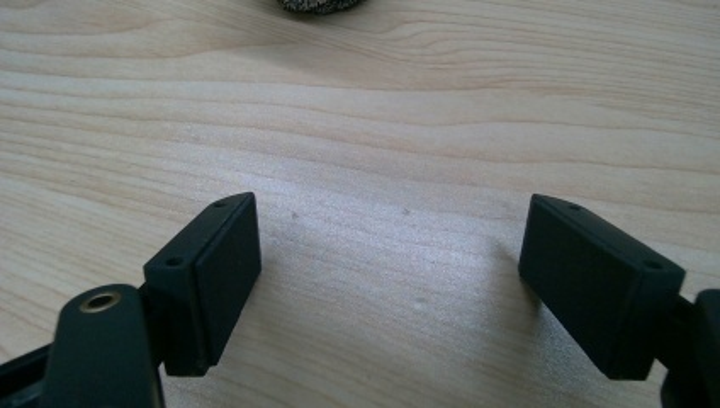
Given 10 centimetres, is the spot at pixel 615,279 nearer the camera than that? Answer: yes
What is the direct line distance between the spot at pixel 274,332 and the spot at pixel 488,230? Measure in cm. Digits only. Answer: 6.6
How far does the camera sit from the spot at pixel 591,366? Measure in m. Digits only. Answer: 0.091
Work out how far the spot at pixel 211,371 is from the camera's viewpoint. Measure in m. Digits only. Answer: 0.091
